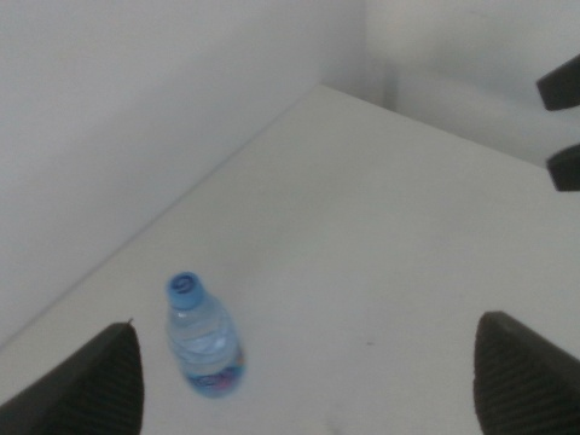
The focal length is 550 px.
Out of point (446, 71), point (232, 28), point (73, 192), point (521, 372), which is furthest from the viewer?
point (446, 71)

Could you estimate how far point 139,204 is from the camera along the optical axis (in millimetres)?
743

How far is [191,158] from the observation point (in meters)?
0.783

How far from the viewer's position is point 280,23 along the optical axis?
31.63 inches

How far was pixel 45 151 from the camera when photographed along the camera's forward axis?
597 millimetres

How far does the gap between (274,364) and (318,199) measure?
249mm

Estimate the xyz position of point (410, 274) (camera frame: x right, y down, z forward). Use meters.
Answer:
(0.145, 0.069, 0.661)

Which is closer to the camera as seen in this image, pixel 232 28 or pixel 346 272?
pixel 346 272

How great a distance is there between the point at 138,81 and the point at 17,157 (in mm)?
163

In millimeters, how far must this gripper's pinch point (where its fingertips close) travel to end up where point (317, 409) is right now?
483

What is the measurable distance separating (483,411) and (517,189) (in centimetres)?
67.8

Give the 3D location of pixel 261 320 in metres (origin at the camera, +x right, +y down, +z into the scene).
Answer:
(-0.034, 0.123, 0.650)

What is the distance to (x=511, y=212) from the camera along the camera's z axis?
0.711 m

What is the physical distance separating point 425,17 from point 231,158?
39.2 cm

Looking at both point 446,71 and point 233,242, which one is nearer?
point 233,242

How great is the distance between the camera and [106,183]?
2.239 ft

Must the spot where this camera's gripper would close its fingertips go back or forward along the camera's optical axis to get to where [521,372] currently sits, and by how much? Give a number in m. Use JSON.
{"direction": "back", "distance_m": 0.023}

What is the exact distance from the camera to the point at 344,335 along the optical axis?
0.622m

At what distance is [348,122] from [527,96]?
11.15 inches

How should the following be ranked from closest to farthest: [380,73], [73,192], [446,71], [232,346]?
[232,346]
[73,192]
[446,71]
[380,73]

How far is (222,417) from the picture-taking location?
1.907 feet

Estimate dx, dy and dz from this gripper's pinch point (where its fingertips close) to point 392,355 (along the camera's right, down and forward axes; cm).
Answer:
(10.7, 12.0, 47.8)

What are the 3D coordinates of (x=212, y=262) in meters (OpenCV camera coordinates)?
(-0.103, 0.060, 0.721)

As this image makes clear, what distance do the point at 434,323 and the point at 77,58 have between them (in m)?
0.481

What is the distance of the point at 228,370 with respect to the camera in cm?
55.4

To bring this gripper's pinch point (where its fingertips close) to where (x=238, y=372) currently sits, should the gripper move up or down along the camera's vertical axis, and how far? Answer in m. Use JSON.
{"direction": "down", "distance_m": 0.133}
